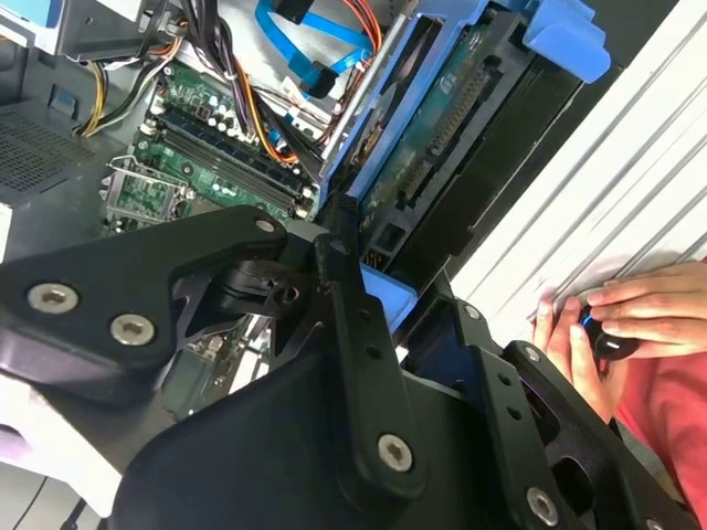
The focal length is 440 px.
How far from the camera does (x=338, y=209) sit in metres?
0.142

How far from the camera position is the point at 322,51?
0.368 meters

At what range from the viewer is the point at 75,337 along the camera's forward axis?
6.0cm

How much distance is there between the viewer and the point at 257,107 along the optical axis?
328mm

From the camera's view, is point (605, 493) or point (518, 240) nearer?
point (605, 493)

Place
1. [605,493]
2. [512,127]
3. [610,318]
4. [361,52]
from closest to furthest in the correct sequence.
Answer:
[605,493] → [512,127] → [361,52] → [610,318]

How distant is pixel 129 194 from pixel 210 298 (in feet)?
1.221

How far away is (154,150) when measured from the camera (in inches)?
15.57

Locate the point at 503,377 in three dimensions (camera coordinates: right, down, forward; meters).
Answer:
(0.032, 0.024, 0.093)

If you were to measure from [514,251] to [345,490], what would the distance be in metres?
0.426

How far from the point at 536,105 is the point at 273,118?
25.4 centimetres

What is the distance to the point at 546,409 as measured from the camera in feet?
0.346

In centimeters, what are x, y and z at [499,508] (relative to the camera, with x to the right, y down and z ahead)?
(2.2, 3.7, 6.6)

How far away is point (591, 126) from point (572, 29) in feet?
1.116

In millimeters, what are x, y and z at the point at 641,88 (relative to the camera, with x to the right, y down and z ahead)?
(247, -149, 370)

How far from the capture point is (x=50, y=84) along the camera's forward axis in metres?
0.381

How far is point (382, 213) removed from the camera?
0.132m

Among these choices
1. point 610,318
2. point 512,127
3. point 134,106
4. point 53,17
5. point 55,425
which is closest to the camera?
point 55,425

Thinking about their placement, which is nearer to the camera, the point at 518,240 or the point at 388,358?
the point at 388,358

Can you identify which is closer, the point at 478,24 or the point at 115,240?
the point at 115,240

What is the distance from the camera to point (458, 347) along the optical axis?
108 millimetres

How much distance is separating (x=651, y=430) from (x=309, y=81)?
0.712m
